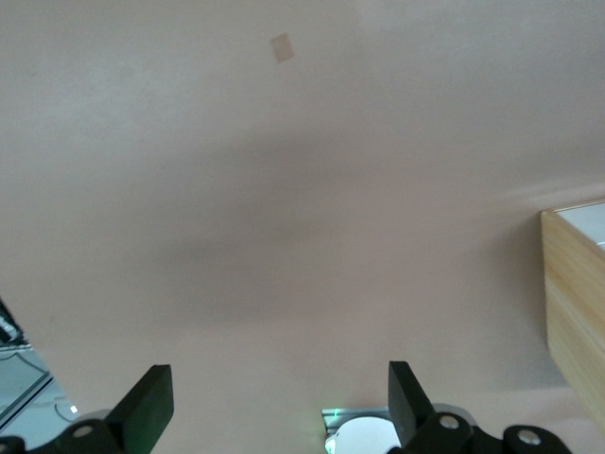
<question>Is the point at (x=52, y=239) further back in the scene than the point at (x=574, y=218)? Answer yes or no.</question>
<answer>Yes.</answer>
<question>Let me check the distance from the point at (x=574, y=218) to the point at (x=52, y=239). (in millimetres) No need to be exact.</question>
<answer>825 mm.</answer>
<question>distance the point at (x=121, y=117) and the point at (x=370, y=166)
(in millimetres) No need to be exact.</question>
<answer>375 mm.</answer>
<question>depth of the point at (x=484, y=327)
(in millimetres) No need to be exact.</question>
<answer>599 mm.</answer>
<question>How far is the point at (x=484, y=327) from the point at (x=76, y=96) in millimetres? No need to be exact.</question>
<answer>731 mm.</answer>
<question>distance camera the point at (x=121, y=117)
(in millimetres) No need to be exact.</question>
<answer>542 mm.</answer>
